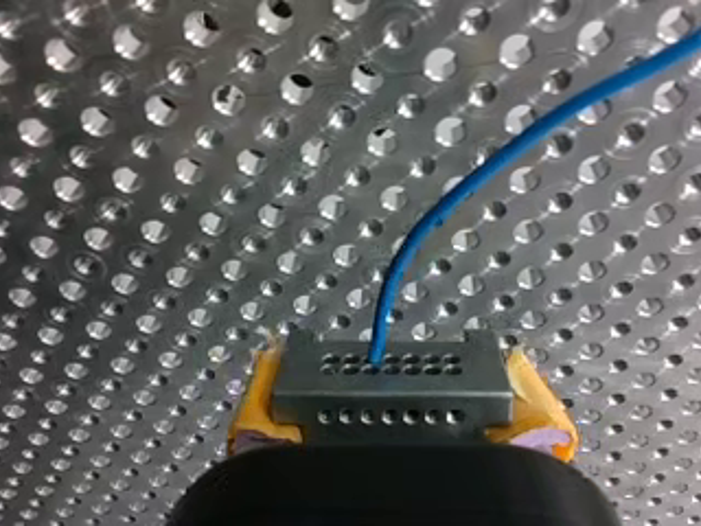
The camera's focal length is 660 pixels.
Q1. Camera distance of the grey block located at (391, 380)? (Unit: cm)
A1. ~11.3 cm

Q2. Camera distance of the surface at (533, 82)? (Unit: cm)
A2. ~18.0 cm

Q3. Camera distance of the table located at (77, 220)? (Unit: cm)
A3. ~22.0 cm

Q4. Camera distance of the surface at (320, 485)? (Unit: cm)
A4. ~7.7 cm

Q5. Camera distance of the surface at (189, 474)? (Unit: cm)
A5. ~31.2 cm

